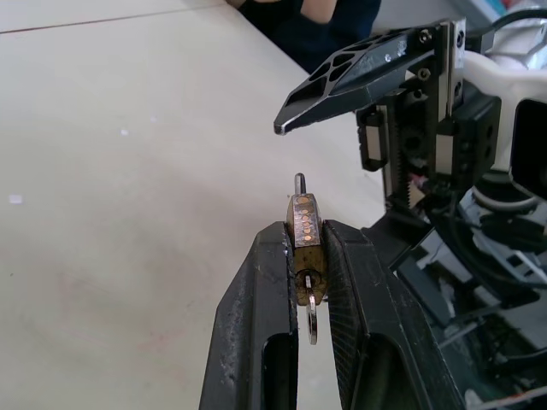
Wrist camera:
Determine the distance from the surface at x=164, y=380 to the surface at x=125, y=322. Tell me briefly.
approx 3.1 cm
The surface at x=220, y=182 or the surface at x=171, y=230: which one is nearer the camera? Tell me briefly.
Closer: the surface at x=171, y=230
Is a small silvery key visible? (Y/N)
Y
